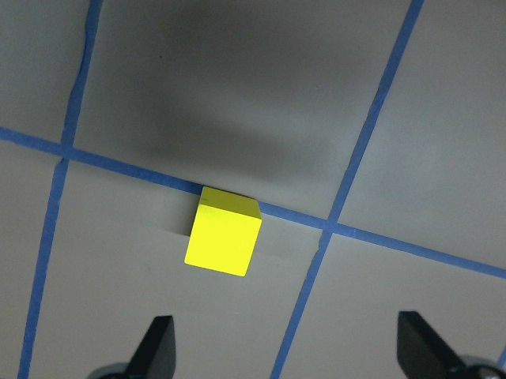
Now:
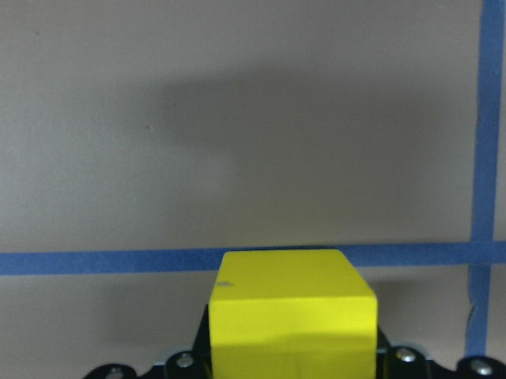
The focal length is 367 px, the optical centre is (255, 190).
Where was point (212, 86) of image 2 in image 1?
[233, 111]
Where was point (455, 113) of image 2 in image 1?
[338, 161]
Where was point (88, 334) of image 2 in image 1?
[132, 209]
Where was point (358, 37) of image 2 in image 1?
[307, 112]
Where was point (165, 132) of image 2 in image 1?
[203, 125]
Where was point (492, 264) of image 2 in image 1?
[333, 233]
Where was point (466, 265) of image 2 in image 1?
[321, 230]
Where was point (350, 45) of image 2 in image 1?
[303, 114]
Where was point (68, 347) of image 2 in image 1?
[119, 213]
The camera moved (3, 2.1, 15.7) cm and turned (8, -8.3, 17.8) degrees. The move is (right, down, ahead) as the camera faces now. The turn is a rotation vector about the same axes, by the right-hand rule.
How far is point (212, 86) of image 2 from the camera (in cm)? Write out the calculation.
Same point in image 1: (233, 111)
Lens distortion: small
Without the rotation = (233, 111) rotated by (-8, 8.3, -17.8) degrees = (271, 165)
Shift in y = 165 − 86 = 79 px
Pixels from centre = 165 − 190 = -25 px
Depth = (focal length × move down − pixels from centre × move ahead) ÷ shift = (367 × 2.1 − (-25) × 15.7) ÷ 79 = (770.7 − (-392.5)) ÷ 79 = 1163.2 ÷ 79 = 14.7 cm
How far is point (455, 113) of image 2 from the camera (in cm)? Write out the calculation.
Same point in image 1: (338, 161)
Lens distortion: small
Without the rotation = (338, 161) rotated by (-8, 8.3, -17.8) degrees = (389, 178)
Shift in x = 389 − 455 = -66 px
Pixels from centre = 389 − 255 = 134 px
Depth = (focal length × move right − pixels from centre × move ahead) ÷ shift = (367 × 3 − 134 × 15.7) ÷ (-66) = (1101 − 2103.8) ÷ (-66) = -1002.8 ÷ (-66) = 15.2 cm
